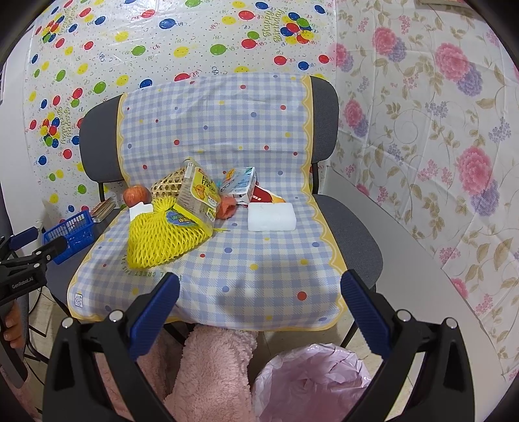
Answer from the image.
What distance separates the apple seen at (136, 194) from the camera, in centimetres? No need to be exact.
50 cm
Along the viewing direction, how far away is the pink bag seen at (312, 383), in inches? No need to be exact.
16 in
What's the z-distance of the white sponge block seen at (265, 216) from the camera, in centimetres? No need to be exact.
42 cm
